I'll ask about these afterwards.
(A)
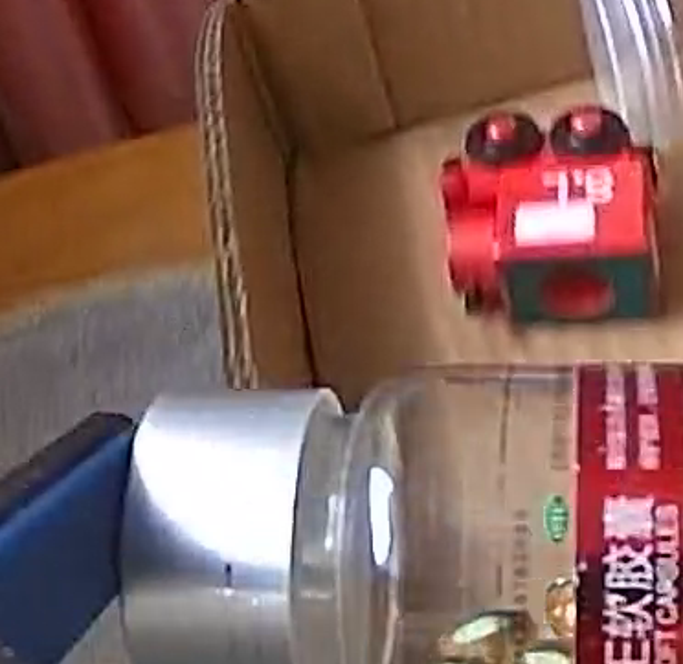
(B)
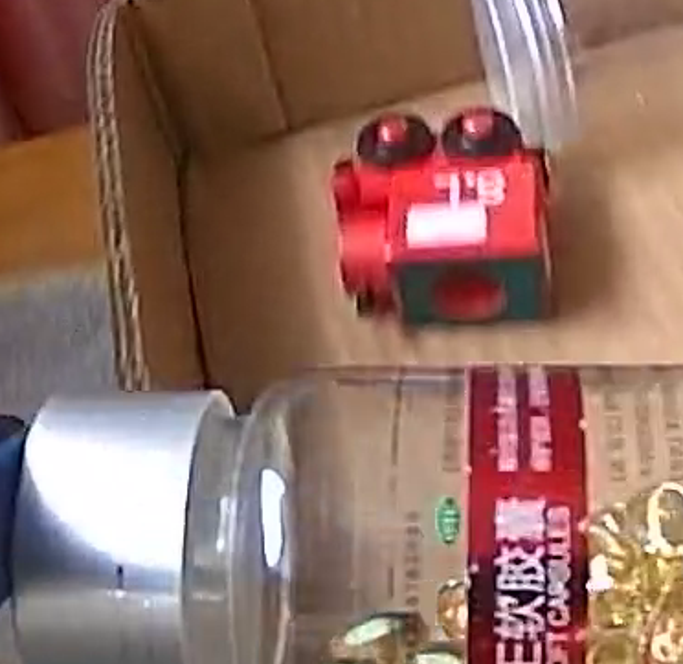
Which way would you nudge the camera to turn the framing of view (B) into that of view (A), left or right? Left
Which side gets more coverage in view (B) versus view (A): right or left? Right
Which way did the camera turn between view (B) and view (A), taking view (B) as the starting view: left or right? Left
